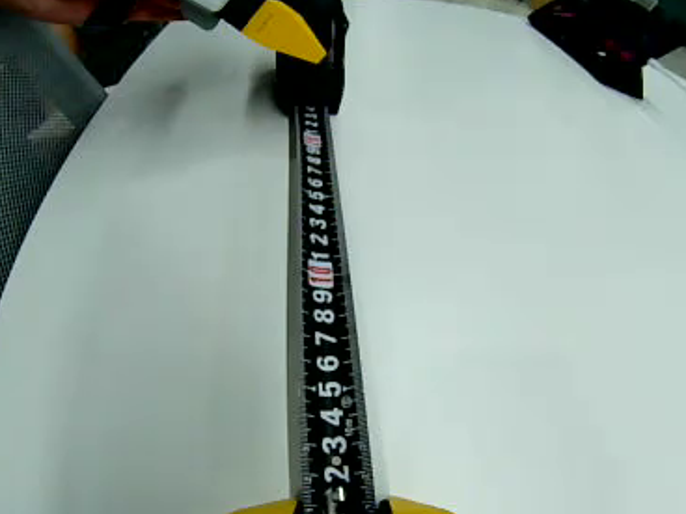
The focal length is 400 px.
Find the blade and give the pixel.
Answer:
(323, 315)

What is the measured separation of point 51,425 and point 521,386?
204mm

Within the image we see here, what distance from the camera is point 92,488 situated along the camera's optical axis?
111 mm

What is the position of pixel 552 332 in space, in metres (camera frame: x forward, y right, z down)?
(0.163, 0.098, 0.033)

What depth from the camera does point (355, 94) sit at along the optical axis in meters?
0.280

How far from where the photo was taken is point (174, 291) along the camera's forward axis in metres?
0.169

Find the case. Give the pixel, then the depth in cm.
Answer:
(310,79), 23.9 cm

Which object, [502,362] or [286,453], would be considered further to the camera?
[502,362]

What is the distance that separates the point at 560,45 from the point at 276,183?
0.463 meters

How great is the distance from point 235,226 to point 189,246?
0.026m

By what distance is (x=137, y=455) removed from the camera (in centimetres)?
12.2

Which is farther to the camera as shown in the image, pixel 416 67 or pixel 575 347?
pixel 416 67

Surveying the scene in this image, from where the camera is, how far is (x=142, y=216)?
19.7cm

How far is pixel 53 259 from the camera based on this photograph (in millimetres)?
179

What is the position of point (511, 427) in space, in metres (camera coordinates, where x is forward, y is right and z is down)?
(0.136, 0.068, 0.066)

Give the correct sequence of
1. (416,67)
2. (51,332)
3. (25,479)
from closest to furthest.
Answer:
(25,479), (51,332), (416,67)

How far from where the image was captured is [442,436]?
0.440ft

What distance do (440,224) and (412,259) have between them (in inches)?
1.16

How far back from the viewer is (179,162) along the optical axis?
22.6 centimetres
